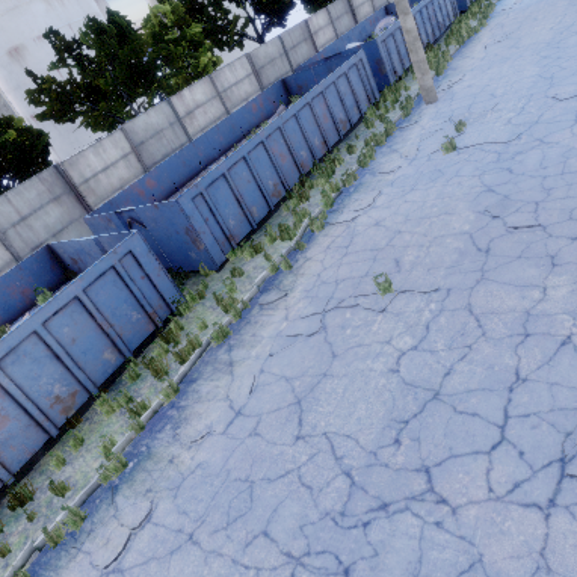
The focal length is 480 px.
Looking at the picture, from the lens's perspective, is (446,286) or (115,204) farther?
(115,204)

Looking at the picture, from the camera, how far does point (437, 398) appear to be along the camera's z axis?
21.7ft

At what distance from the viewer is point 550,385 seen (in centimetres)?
597

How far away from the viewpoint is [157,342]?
10473 millimetres

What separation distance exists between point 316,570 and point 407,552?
3.38ft

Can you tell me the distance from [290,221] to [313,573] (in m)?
9.60

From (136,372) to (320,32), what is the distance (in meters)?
25.6

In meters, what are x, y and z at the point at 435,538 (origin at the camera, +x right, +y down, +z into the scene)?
(1.56, 2.59, 5.22)

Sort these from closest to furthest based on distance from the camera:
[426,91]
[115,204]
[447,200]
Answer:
[447,200] < [115,204] < [426,91]

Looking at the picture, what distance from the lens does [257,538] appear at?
6186 mm

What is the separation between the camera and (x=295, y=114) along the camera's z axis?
1524cm

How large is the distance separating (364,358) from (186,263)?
6964 millimetres

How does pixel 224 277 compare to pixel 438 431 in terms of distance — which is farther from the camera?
pixel 224 277

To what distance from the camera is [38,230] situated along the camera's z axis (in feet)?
53.0

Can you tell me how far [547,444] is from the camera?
17.8 feet

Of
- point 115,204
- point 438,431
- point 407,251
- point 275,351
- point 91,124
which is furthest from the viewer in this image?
point 91,124

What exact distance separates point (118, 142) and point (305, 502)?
15759 millimetres

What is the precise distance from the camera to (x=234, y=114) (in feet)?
62.7

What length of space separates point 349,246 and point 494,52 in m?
13.7

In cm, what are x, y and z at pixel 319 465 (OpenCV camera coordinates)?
(43, 232, 661)

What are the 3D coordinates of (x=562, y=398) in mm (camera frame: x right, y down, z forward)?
(3301, 1292, 5771)

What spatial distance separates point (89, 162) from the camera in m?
17.2

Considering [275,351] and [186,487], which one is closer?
[186,487]
